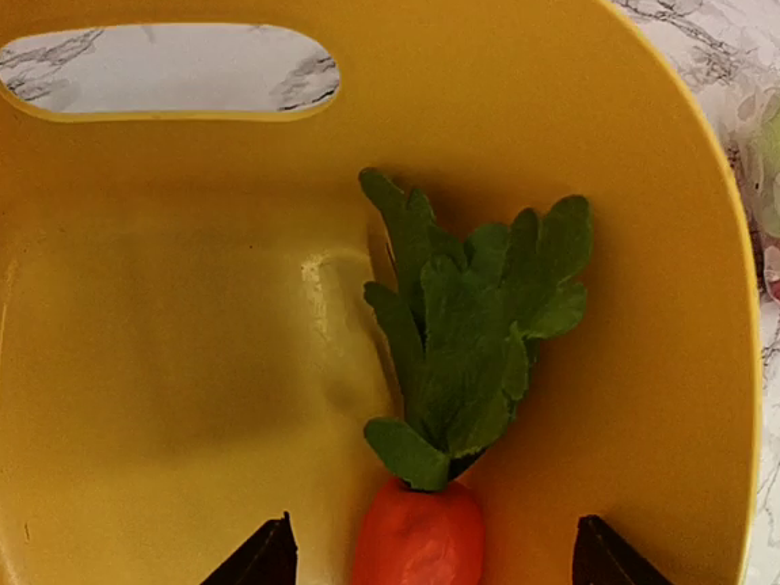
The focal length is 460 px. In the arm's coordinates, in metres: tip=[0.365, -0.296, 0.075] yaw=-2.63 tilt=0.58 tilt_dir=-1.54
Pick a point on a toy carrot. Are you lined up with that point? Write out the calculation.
Toy carrot: at (418, 569)
Where the gripper would land: (403, 503)
Offset right in the picture: about 0.003 m
Offset up in the picture: about -0.020 m
Picture right, in the arm's axes = (cos(yaw), sin(yaw)) = (cos(-2.63), sin(-2.63)) = (-0.872, -0.490)
Picture up, in the arm's axes = (-sin(yaw), cos(yaw)) = (0.490, -0.872)
Move = offset right * picture right + offset up * picture up = 0.003 * (-0.872, -0.490) + (-0.020) * (0.490, -0.872) = (-0.012, 0.016) m
Goal = tip + move = (0.365, -0.296) + (-0.012, 0.016) = (0.353, -0.280) m
Length of the move = sqrt((-0.012)^2 + 0.016^2) = 0.02000 m
Lined up (within 0.02 m)? 0.02000 >= 0.02, so no
